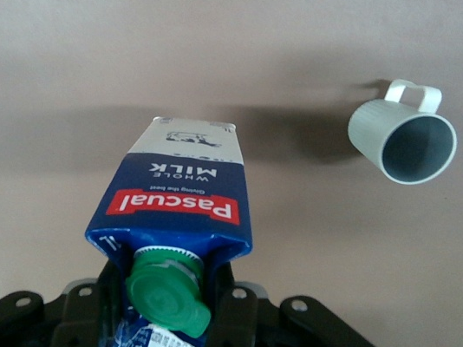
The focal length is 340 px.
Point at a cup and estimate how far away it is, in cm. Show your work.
Pixel: (407, 141)
Opposite edges: (378, 99), (446, 167)
Apparent size = √((446 − 378)² + (167 − 99)²) = 96 px
Real size ≈ 10.9 cm
Depth = focal length × real size / apparent size = 340 × 10.9 / 96 = 38.6 cm
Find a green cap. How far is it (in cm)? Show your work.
Pixel: (163, 283)
Opposite edges: (131, 274), (201, 297)
Apparent size = √((201 − 131)² + (297 − 274)²) = 74 px
Real size ≈ 2.7 cm
Depth = focal length × real size / apparent size = 340 × 2.7 / 74 = 12.4 cm
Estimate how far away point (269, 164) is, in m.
0.480
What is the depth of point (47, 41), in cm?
43.5
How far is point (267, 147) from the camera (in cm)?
47.2
